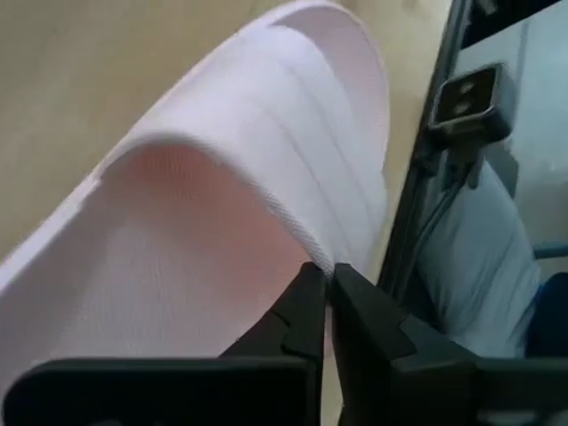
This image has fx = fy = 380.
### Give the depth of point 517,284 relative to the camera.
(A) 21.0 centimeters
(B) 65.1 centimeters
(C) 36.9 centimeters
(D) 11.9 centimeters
(B) 65.1 centimeters

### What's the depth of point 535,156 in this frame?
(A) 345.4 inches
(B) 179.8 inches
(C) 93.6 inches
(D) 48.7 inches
(C) 93.6 inches

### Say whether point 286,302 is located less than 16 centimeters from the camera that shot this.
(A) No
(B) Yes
(B) Yes

